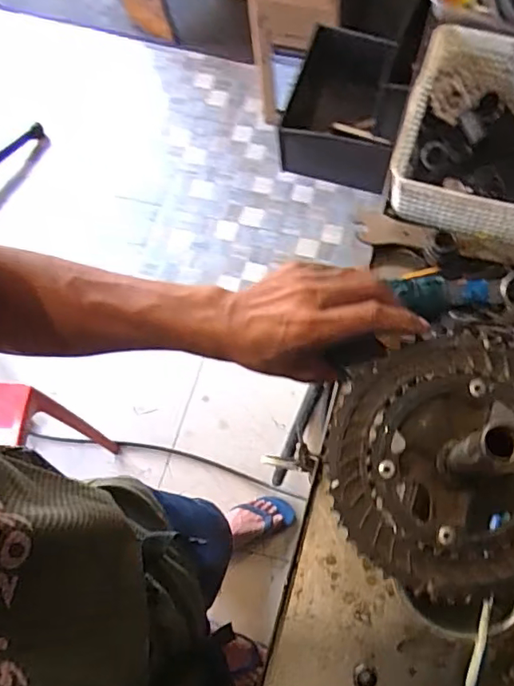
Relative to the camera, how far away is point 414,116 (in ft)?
2.357

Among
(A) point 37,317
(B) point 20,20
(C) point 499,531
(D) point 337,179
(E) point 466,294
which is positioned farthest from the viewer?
(B) point 20,20

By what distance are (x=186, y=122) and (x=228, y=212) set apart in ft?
1.476

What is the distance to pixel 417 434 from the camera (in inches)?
15.13

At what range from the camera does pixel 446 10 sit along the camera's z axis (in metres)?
0.760

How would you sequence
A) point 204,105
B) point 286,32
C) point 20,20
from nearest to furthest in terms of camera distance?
point 286,32
point 204,105
point 20,20

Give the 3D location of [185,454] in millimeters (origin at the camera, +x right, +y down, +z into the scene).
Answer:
(-194, 322, 1498)

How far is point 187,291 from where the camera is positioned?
0.450 meters

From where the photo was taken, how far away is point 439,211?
0.689 meters

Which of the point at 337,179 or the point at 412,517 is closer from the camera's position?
the point at 412,517

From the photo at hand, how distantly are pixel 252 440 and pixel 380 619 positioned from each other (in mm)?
999

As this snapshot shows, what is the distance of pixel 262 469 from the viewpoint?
144.9 cm

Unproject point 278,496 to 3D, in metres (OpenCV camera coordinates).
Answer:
(0.062, 0.420, 1.397)

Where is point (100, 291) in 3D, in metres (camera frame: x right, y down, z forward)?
(-0.118, -0.035, 0.446)

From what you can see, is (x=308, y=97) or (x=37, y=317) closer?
(x=37, y=317)

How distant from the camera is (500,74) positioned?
750 millimetres

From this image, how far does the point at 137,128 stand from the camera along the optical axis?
2101mm

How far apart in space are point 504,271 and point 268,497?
94.0 cm

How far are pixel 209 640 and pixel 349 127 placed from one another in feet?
3.560

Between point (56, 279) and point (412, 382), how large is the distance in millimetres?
284

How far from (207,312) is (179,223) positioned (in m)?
1.518

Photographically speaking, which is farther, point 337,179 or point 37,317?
point 337,179

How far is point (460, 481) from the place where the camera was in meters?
0.368
